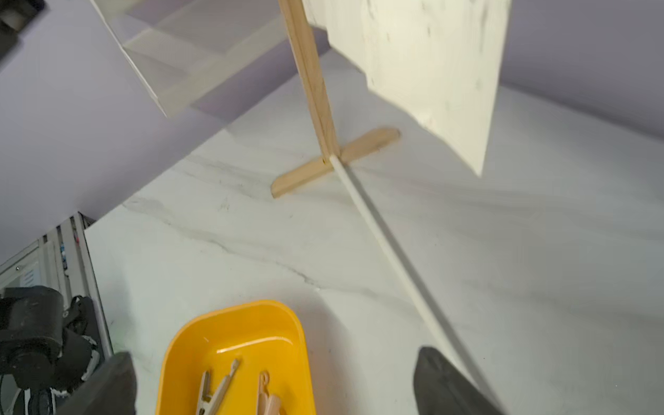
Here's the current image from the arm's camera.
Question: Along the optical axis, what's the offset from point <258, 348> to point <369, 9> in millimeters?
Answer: -240 mm

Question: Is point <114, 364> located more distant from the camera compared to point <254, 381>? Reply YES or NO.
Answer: NO

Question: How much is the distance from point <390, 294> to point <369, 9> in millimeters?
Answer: 332 mm

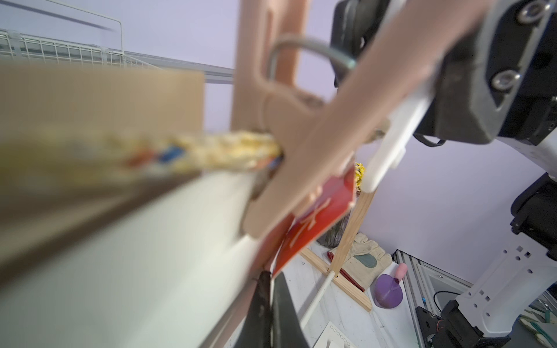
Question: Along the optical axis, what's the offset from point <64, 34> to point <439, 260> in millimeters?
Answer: 432 mm

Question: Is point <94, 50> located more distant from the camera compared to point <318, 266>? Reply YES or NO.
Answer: NO

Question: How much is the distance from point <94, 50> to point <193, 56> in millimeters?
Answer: 218 mm

